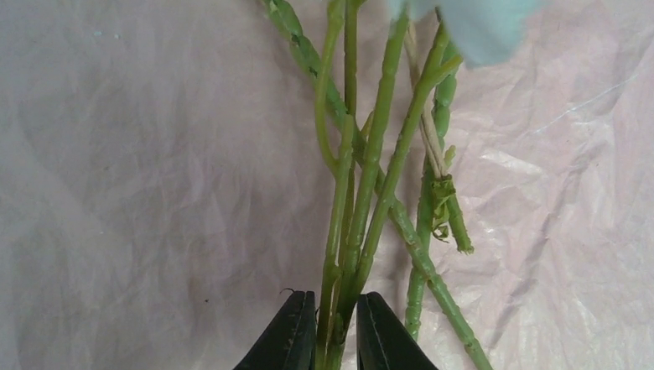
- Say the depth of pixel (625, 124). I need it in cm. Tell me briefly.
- Estimated at 14.5 cm.
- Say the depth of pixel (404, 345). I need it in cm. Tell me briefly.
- Estimated at 6.5 cm.
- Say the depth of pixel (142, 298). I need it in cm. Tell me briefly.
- Estimated at 9.2 cm.
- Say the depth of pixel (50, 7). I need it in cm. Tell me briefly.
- Estimated at 8.3 cm.
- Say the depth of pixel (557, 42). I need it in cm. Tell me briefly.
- Estimated at 13.0 cm.
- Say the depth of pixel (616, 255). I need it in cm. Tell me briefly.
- Estimated at 14.9 cm.
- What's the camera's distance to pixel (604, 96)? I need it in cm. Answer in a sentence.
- It's about 13.9 cm away.
